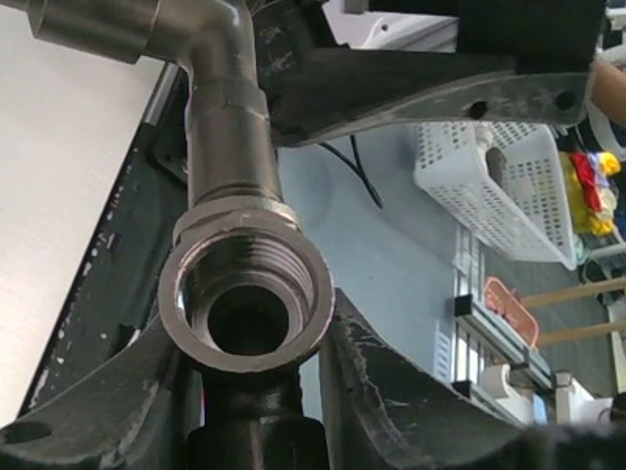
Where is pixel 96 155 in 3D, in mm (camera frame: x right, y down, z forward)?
(-168, -62, 507)

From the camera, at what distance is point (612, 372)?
3.867 meters

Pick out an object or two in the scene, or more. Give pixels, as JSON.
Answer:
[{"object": "white basket", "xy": [487, 177]}]

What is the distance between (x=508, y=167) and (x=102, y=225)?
0.837m

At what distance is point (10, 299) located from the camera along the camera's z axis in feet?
1.384

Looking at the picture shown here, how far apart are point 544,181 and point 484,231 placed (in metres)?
0.196

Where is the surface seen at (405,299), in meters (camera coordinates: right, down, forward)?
(0.108, 0.076, 0.812)

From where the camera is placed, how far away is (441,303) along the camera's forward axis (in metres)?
0.880

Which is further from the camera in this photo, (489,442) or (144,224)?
(144,224)

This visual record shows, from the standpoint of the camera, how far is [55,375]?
1.415 ft

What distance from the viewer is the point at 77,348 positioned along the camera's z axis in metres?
0.450

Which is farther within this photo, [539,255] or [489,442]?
[539,255]

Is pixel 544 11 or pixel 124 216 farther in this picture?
pixel 124 216

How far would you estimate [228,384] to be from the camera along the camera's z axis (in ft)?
0.358

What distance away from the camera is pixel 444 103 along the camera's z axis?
0.231 meters

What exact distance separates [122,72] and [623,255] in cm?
439.8

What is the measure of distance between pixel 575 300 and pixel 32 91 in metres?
3.534

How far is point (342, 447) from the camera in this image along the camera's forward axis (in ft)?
0.298
